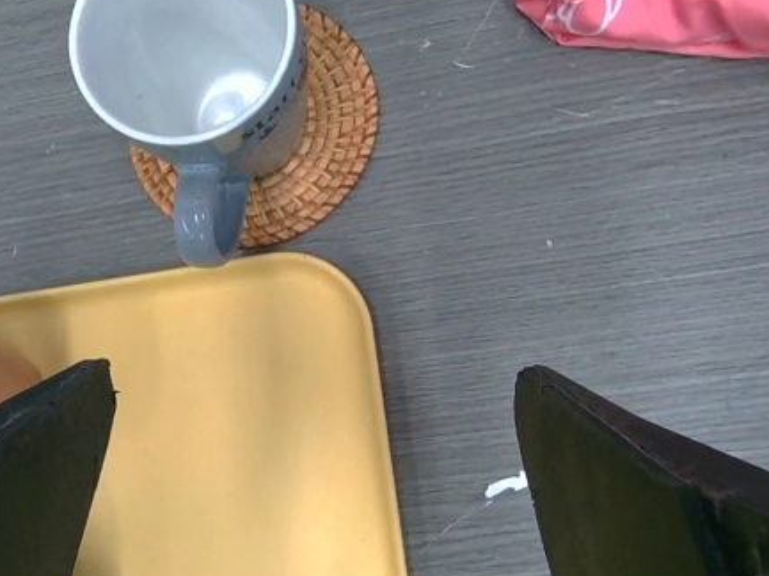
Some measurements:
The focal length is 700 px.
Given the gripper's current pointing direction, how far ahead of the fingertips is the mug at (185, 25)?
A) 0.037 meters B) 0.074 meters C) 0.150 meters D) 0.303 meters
C

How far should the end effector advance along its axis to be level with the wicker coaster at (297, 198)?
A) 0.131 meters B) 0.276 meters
A

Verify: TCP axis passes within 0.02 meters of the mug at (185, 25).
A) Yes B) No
B

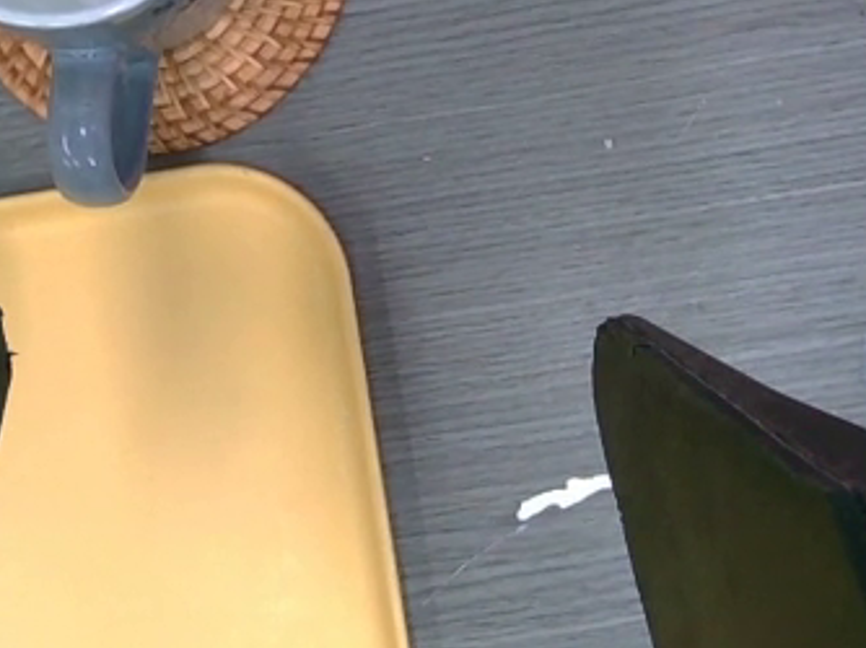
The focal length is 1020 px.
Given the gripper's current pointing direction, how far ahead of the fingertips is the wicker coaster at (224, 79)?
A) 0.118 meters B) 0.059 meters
A

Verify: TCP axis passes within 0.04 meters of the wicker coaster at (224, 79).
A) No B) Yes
A

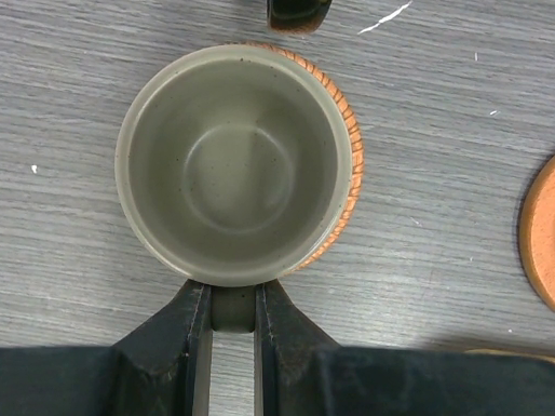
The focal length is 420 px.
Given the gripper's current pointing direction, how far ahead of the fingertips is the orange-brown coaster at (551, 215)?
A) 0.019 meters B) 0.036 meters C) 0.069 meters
B

